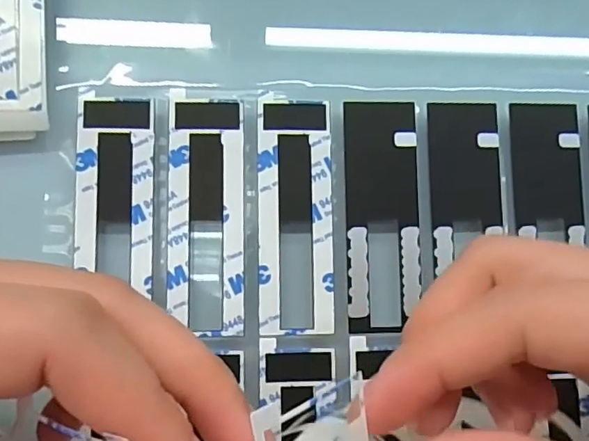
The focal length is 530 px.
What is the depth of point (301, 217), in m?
0.192
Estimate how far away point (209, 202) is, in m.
0.189
